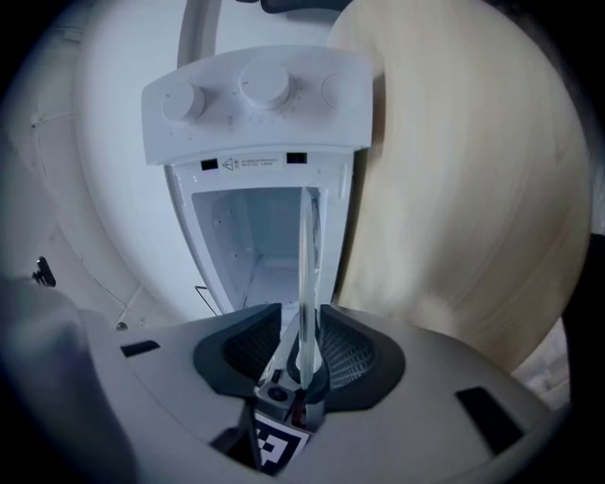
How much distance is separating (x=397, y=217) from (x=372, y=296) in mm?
102

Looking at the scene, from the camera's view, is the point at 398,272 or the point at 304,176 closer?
the point at 398,272

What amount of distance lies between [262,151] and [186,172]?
10.3 centimetres

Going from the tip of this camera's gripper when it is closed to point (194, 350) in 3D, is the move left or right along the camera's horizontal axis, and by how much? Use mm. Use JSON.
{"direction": "left", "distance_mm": 41}

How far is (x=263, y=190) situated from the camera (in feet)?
1.304

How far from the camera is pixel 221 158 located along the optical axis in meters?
0.139

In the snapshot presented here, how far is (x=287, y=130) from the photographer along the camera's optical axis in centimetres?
10.9

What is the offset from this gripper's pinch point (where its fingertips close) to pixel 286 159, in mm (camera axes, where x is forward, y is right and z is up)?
(42, -12, 143)

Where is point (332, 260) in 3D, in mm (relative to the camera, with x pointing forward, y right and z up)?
(224, 46, -35)

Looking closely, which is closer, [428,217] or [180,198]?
[428,217]

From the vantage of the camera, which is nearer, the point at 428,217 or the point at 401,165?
the point at 428,217

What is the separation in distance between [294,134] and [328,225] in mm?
119

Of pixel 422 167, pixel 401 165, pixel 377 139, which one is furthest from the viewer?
pixel 377 139

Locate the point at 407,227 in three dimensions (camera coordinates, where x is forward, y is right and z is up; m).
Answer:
(0.112, 0.094, 0.010)

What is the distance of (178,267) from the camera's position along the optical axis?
1.090m

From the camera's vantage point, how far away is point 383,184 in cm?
13.9

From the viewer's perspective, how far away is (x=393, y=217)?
5.08 inches

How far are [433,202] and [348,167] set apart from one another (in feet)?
0.346

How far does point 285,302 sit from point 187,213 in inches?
11.90

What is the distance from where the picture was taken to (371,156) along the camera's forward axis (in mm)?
150

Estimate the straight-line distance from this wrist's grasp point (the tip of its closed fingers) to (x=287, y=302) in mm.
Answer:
277

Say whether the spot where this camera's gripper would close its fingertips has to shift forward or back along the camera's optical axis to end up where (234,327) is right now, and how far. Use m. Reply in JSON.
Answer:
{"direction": "back", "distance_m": 0.041}

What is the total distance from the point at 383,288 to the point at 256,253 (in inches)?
16.94

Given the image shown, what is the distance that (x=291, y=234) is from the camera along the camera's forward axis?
0.484 m

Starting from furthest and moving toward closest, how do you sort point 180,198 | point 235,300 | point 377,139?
point 235,300 > point 180,198 > point 377,139

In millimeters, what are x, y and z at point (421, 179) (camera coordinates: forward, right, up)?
(91, 95, 48)

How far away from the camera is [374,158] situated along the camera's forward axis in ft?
0.478
